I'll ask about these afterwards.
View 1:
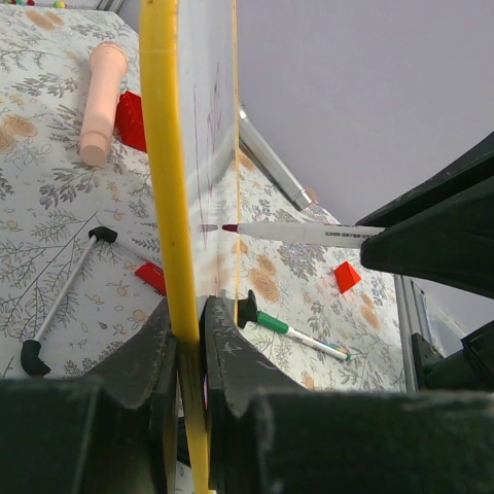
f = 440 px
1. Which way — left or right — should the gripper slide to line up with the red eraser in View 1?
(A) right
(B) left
B
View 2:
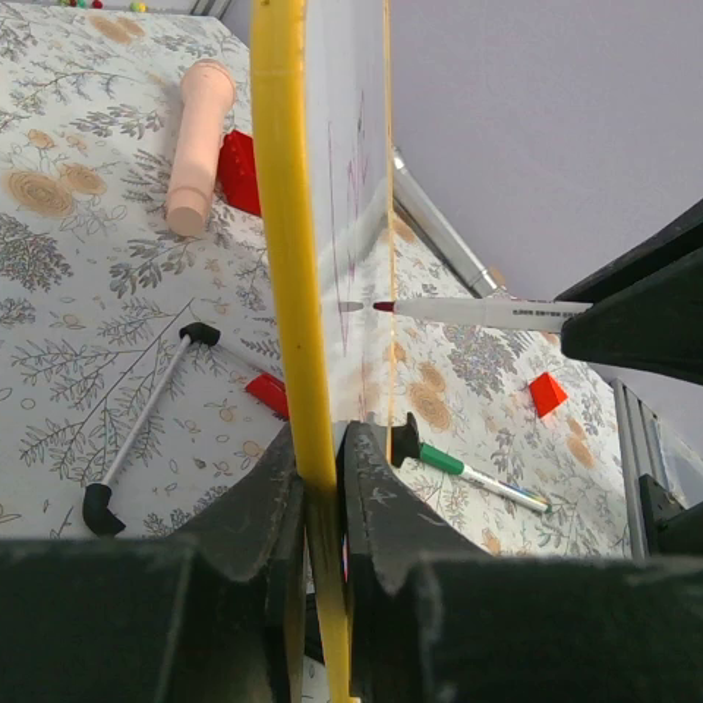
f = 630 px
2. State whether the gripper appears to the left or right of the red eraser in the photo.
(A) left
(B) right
B
